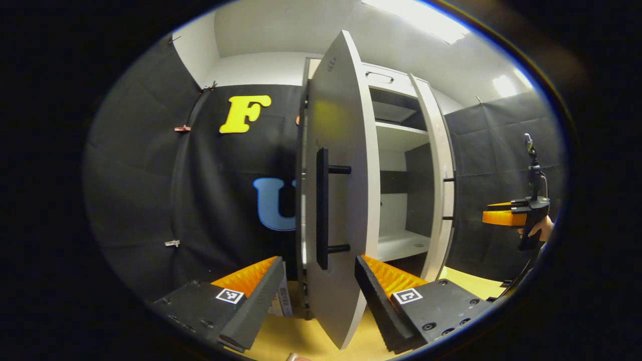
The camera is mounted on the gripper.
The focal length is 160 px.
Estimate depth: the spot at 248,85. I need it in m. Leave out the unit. 0.804
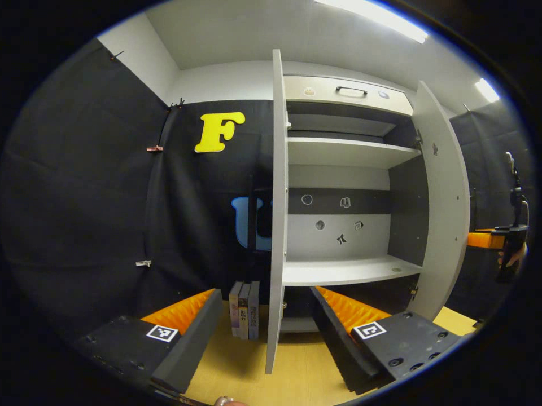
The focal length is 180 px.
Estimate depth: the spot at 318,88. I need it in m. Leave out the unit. 0.498
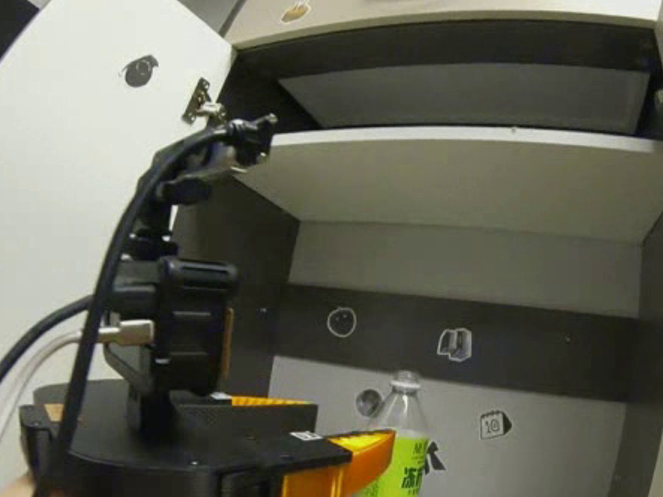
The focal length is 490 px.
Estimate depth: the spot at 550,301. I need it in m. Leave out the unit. 0.528
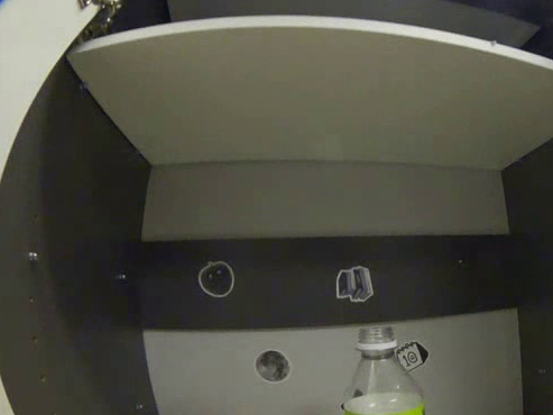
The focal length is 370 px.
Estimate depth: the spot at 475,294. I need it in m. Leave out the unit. 0.399
